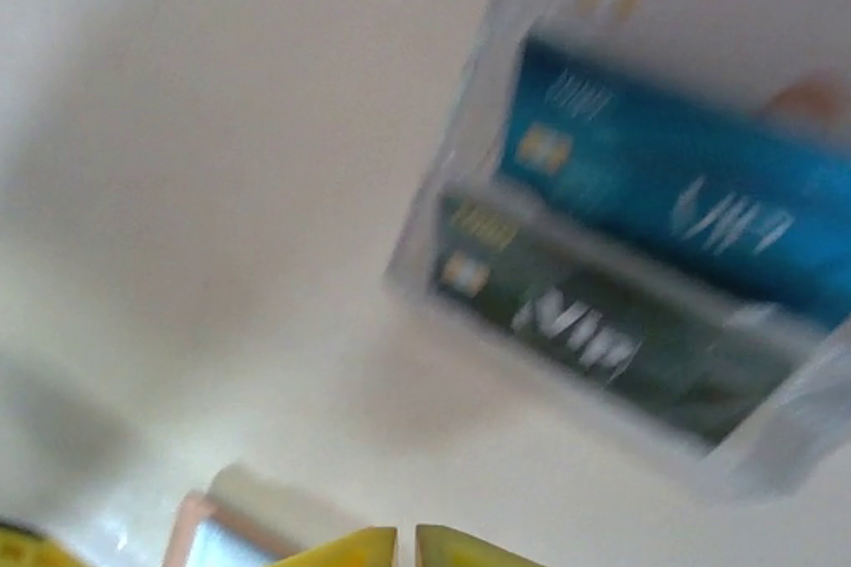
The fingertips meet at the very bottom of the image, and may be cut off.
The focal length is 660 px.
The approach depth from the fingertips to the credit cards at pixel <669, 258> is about 6.6 cm.
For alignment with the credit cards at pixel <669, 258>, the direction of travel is right.
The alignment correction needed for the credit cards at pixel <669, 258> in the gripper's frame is 5.7 cm right and 2.1 cm up.
